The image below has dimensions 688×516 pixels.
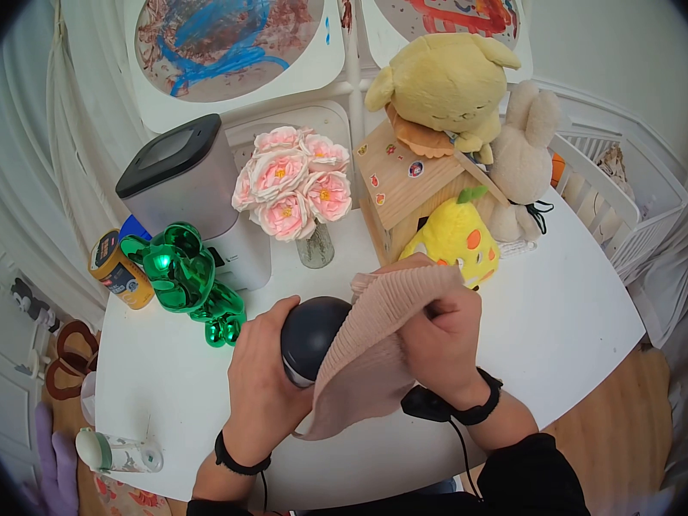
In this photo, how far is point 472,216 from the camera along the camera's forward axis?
34.5 cm

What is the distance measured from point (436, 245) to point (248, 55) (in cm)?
49.5

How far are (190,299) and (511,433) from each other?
46.2cm

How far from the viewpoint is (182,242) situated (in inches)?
12.46

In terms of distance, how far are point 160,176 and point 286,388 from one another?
30.3cm

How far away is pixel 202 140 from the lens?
30.5cm

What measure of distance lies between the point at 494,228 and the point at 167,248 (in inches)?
22.55

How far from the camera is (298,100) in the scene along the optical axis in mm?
482

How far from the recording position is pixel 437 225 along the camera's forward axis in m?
0.37

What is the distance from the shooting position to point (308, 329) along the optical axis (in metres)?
0.21

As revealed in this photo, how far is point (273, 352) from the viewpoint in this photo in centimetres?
20.5

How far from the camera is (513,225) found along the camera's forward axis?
0.45 m

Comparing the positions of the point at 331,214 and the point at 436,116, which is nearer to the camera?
the point at 436,116

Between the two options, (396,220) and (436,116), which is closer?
(436,116)

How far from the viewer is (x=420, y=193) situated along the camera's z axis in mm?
352

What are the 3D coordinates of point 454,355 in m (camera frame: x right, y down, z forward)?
(0.082, 0.072, 0.175)

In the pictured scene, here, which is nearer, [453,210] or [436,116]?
[436,116]

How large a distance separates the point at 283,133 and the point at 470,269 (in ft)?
1.21

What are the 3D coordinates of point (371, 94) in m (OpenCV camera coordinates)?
(0.035, -0.214, 0.300)

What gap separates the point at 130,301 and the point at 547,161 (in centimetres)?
93.3

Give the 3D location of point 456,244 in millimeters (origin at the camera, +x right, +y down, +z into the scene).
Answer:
(163, -19, 362)
